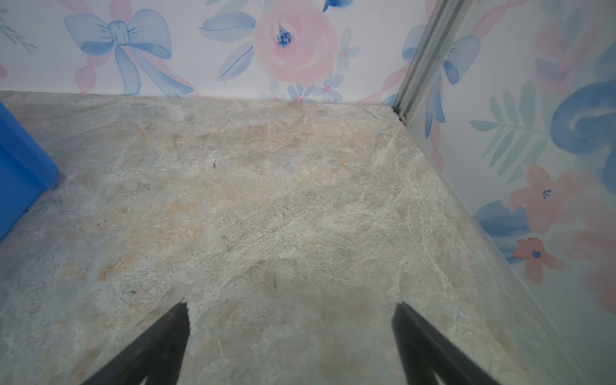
<question>How far from the camera would you say pixel (347, 156) is? (Unit: inches) Just the number.</question>
<answer>12.2</answer>
<question>Guess how far pixel (73, 241) is from the lens. (Unit: inches) Just the number.</question>
<answer>7.9</answer>
<question>I'd like the distance from the camera to pixel (78, 312). (Unit: inches) Just the number.</question>
<answer>6.6</answer>
<question>From where this photo was taken, how far away is pixel (250, 258)? (Unit: inches) Just the number.</question>
<answer>8.1</answer>
<question>Where along the depth axis is pixel (167, 231), counting from the camera? (Unit: inches) Just the number.</question>
<answer>8.5</answer>
<question>Range to pixel (464, 336)? (Unit: inches) Just the number.</question>
<answer>7.1</answer>
